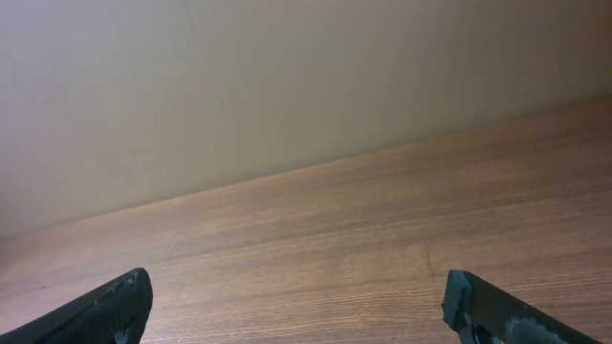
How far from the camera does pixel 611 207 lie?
0.323 m

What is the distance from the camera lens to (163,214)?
64.1cm

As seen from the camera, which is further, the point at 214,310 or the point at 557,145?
the point at 557,145

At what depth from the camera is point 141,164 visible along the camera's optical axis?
68.9 centimetres

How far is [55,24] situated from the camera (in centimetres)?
56.4

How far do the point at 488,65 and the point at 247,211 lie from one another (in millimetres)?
500

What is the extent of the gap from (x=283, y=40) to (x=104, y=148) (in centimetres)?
45.8

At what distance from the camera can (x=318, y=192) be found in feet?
1.750

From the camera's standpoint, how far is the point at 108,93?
0.618 metres

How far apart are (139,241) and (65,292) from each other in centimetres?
12.8

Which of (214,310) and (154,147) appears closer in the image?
(214,310)

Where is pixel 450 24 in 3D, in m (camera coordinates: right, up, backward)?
(0.250, 0.248, -0.521)

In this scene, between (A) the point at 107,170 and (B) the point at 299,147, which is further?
(A) the point at 107,170

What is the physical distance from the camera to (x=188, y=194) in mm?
723

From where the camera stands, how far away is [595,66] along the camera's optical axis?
1.755 ft

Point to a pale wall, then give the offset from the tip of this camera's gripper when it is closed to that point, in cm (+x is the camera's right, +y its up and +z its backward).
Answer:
(287, 76), offset (-2.9, 21.1, -48.5)

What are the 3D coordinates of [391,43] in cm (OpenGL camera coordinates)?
(15.5, 22.3, -54.1)

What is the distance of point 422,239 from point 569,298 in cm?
13.8
